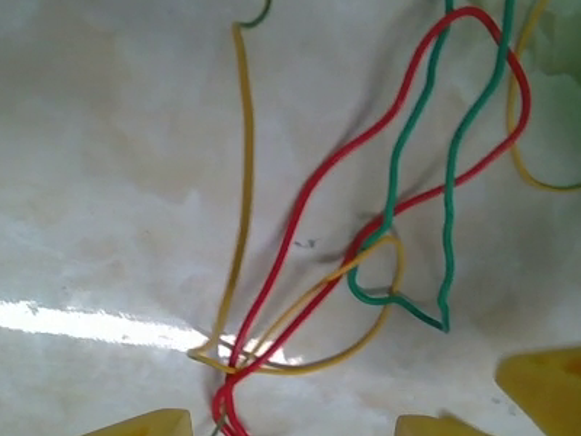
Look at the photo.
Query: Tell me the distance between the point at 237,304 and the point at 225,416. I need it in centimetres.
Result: Approximately 4.3 centimetres.
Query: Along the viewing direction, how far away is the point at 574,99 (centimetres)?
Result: It's 22.8 centimetres away.
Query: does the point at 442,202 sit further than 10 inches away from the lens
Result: Nope
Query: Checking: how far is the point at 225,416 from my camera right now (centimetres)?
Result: That's 20.2 centimetres.
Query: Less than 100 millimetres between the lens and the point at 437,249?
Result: Nope
